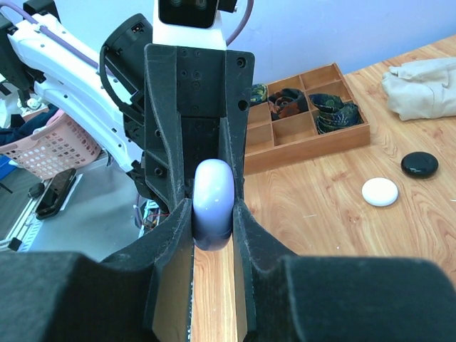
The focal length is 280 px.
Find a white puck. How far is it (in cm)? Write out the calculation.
Pixel: (380, 192)
Endpoints: (380, 177), (380, 206)
Span in pixels = 206 - 177 = 29 px
Physical span ~ 4.6 cm
Depth = focal length * physical span / span in pixels = 280 * 4.6 / 29 = 44.4 cm
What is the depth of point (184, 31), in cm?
20.6
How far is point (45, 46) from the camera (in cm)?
35.1
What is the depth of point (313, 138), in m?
0.515
